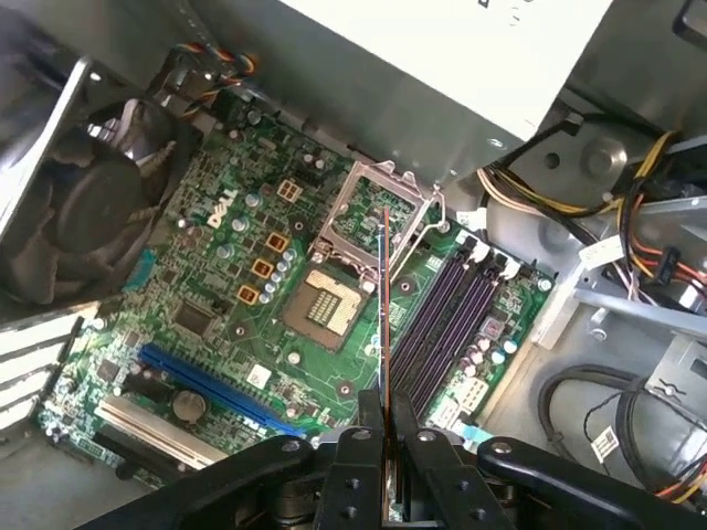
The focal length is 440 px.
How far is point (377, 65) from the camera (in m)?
0.13
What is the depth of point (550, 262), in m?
0.28
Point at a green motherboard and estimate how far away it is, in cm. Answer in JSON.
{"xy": [229, 293], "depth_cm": 27.1}
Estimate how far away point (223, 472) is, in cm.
9.5
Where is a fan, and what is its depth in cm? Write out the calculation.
Position in the image: (77, 234)
Endpoints: (40, 303), (145, 102)
Span in pixels = √((145 − 40)² + (303 − 102)²) = 227 px
Physical span ≈ 8.6 cm
Distance from the camera = focal length × physical span / span in pixels = 440 × 8.6 / 227 = 16.7 cm
